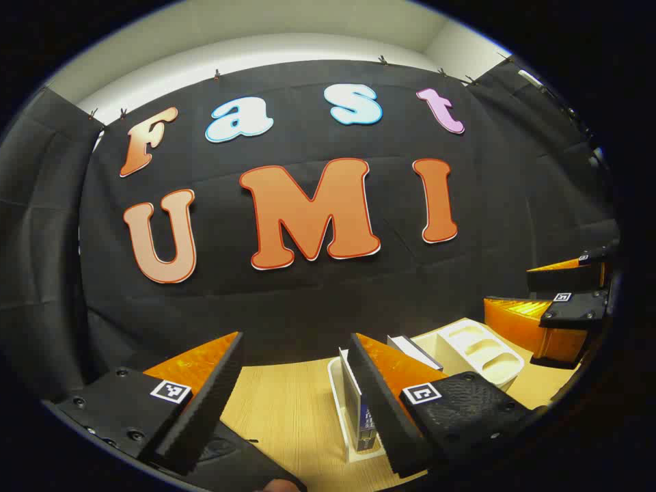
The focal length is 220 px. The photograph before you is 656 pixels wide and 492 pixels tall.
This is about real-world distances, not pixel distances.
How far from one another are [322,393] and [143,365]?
754mm

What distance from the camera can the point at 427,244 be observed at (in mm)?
636

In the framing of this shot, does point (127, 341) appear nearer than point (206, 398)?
No

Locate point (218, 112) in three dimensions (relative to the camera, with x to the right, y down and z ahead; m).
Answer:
(-0.345, -0.525, 0.540)

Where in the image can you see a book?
[357, 402]

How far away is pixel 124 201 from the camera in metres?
0.51

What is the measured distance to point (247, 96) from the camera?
1.802 feet

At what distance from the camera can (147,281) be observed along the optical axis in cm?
54.4

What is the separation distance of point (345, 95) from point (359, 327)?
2.910ft

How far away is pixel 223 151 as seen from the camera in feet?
1.81

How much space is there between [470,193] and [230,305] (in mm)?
924

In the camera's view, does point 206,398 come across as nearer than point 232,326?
Yes

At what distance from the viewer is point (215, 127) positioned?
0.54 metres

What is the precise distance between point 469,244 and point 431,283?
21.4 cm

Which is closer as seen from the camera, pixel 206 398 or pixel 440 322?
pixel 206 398

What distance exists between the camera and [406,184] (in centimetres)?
61.5

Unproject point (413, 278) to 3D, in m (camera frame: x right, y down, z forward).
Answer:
(0.279, 0.114, 0.659)

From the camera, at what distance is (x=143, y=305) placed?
0.54 m

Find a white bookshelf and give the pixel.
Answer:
[477,345]
